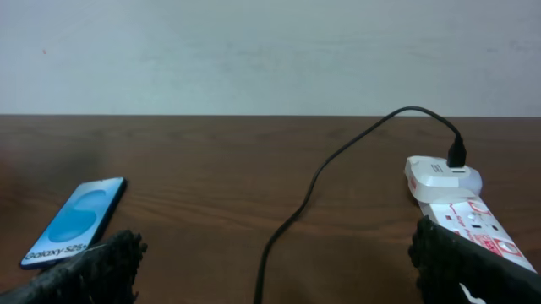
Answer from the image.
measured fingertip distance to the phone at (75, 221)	36.1 cm
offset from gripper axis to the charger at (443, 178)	right by 19.5 cm, down by 8.4 cm
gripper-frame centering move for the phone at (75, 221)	left by 25.0 cm, down by 15.8 cm
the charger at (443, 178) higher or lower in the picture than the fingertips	higher
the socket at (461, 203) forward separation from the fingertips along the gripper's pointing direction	18.3 cm
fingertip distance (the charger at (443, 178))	28.7 cm
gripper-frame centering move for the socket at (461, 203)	right by 21.6 cm, down by 10.9 cm
